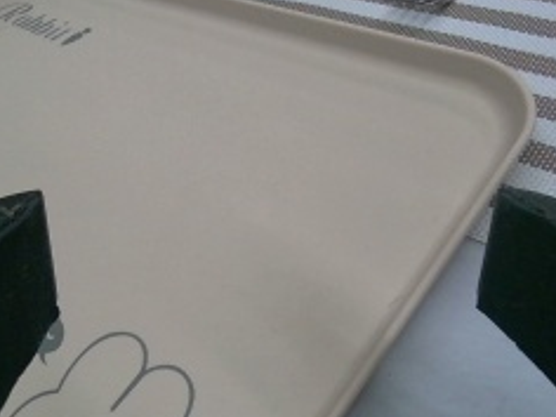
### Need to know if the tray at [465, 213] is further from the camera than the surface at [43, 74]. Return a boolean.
false

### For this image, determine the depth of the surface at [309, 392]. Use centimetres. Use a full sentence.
From the viewpoint of this photo, the surface at [309, 392] is 15.0cm away.

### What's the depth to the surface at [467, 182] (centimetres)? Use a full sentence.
The surface at [467, 182] sits 18.5cm from the camera.

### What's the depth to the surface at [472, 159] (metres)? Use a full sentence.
The surface at [472, 159] appears at a camera distance of 0.191m.

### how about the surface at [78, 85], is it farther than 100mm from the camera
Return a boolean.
true

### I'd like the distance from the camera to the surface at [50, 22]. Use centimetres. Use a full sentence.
The depth of the surface at [50, 22] is 31.9cm.

